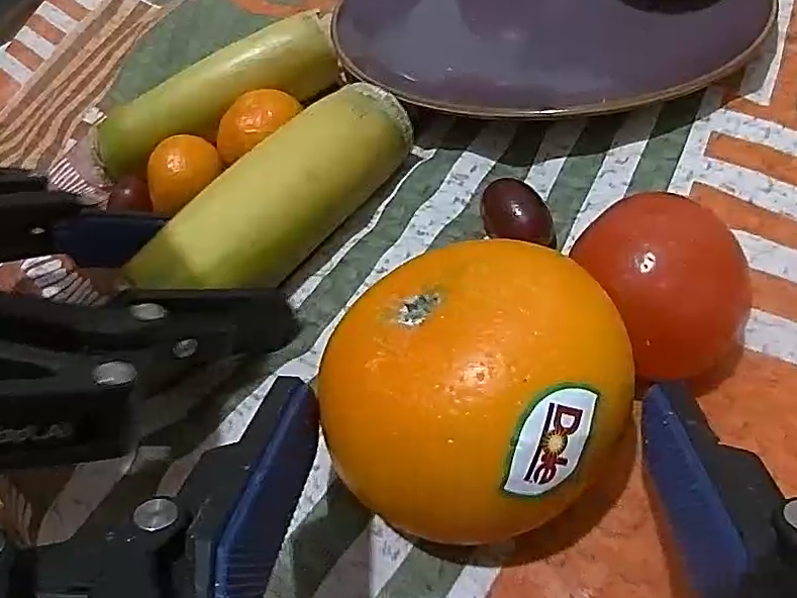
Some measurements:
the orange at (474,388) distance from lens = 0.101 metres
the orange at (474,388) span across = 0.060 metres
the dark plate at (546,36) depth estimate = 0.252 metres
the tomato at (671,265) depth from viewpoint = 0.132 metres
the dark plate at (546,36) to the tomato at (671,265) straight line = 0.151 metres
